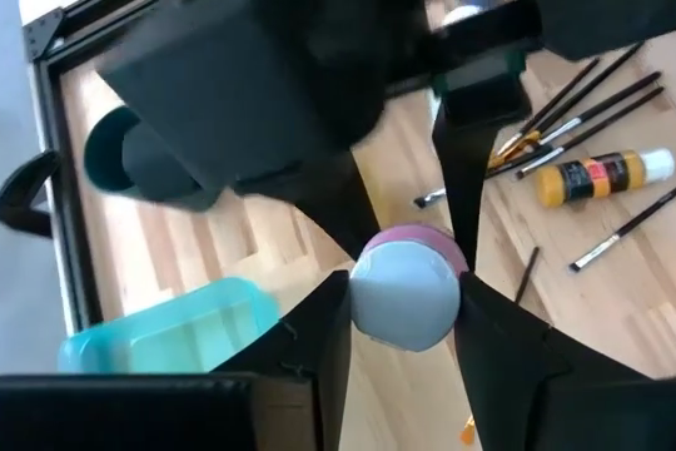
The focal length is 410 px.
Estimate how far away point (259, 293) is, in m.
0.380
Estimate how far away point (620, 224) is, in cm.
34.1
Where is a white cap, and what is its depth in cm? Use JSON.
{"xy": [657, 158], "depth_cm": 32.1}
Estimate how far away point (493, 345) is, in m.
0.077
